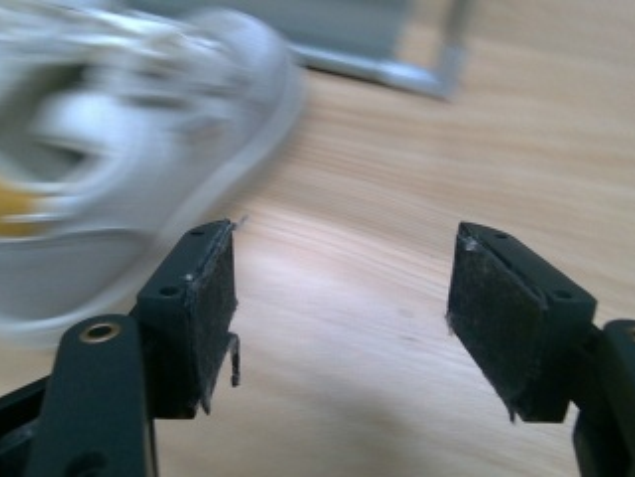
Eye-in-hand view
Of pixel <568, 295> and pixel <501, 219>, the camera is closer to pixel <568, 295>.
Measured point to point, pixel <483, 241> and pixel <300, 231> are 8.5 cm apart.
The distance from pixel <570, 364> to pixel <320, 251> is 9.9 cm.
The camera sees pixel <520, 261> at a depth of 8.2 cm.
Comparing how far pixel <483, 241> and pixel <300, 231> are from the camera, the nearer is pixel <483, 241>.
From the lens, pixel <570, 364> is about 7.2 cm away.
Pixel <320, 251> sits 16.1 cm from the camera.
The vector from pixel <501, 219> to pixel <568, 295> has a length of 10.9 cm.
